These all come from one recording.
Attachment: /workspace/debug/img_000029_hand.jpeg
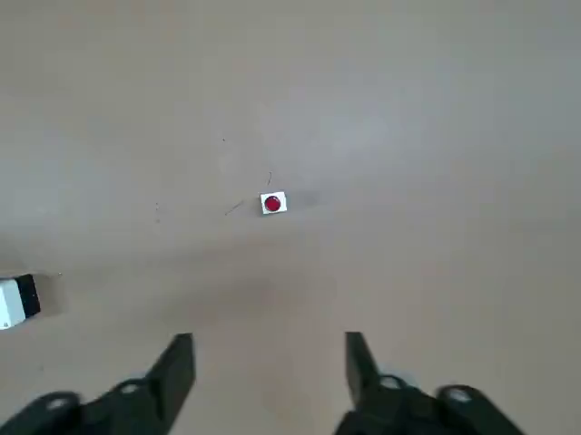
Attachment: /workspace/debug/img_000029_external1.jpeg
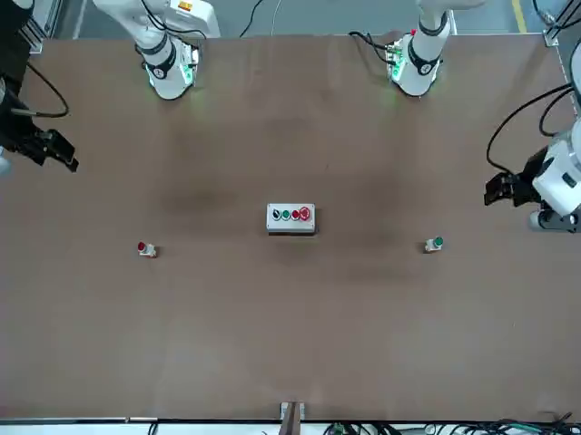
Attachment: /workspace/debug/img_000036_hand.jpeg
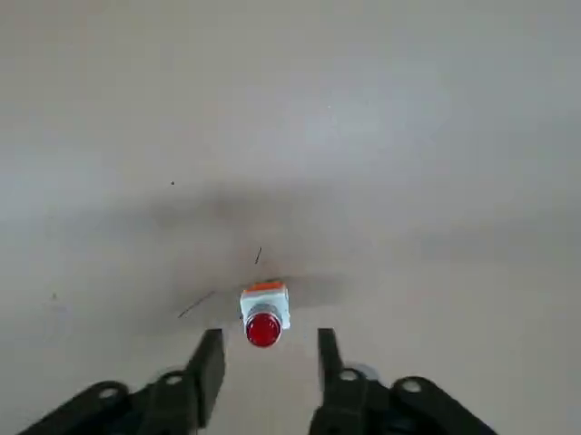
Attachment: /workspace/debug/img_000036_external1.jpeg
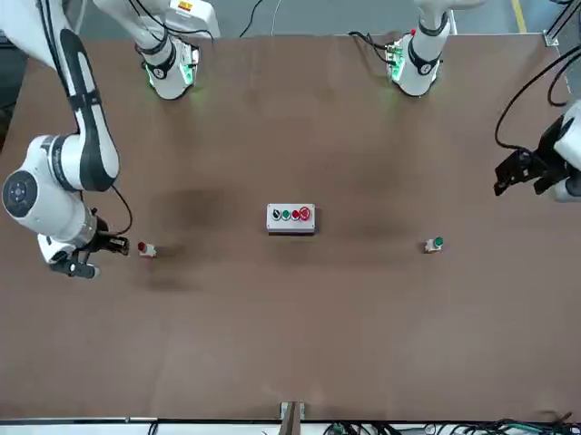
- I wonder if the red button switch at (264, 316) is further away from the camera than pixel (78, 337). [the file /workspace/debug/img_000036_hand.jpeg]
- No
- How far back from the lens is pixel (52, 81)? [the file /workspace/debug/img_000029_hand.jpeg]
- 56.9 centimeters
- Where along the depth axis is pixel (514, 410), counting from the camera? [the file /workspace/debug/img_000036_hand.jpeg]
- 35.6 centimeters
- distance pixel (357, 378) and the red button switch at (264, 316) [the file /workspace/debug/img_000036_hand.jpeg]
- 15.9 centimeters
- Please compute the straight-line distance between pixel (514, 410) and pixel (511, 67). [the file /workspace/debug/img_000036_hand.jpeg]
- 33.5 centimeters
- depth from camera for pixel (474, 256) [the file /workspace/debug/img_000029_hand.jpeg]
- 59.7 centimeters
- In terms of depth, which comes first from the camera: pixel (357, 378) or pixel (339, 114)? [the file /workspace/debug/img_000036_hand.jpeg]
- Pixel (357, 378)
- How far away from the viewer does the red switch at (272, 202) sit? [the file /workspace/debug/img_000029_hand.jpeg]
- 50.8 centimeters
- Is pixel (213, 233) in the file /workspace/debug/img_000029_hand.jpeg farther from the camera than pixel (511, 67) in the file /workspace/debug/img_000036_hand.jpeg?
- Yes
